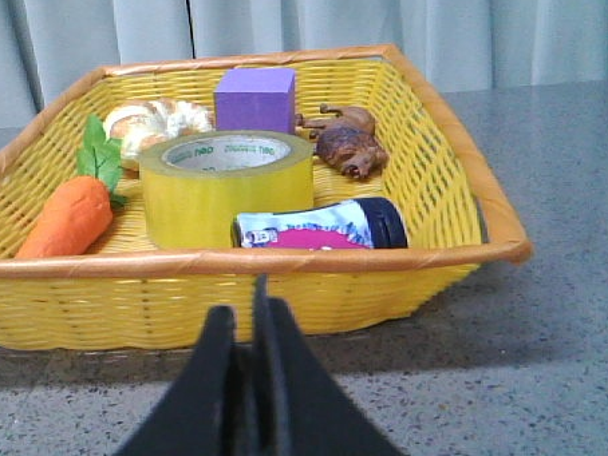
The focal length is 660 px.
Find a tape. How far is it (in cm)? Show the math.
Pixel: (225, 187)
Opposite edges: (142, 191), (314, 187)
Apparent span = sqrt((314 - 142)^2 + (191 - 187)^2) = 172 px
Physical span ≈ 10.4 cm
Distance from the camera = focal length * physical span / apparent span = 660 * 10.4 / 172 = 39.9 cm
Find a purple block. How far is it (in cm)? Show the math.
Pixel: (255, 99)
Opposite edges: (214, 101), (295, 101)
Apparent span = 295 - 214 = 81 px
Physical span ≈ 6.3 cm
Distance from the camera = focal length * physical span / apparent span = 660 * 6.3 / 81 = 51.3 cm
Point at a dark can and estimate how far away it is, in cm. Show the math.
Pixel: (322, 226)
Opposite edges: (234, 226), (403, 222)
Apparent span = sqrt((403 - 234)^2 + (226 - 222)^2) = 169 px
Physical span ≈ 7.9 cm
Distance from the camera = focal length * physical span / apparent span = 660 * 7.9 / 169 = 30.9 cm
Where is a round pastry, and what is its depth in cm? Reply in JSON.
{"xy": [158, 121], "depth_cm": 54.0}
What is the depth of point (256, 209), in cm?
37.6
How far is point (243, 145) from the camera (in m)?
0.46
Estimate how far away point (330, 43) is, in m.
0.74
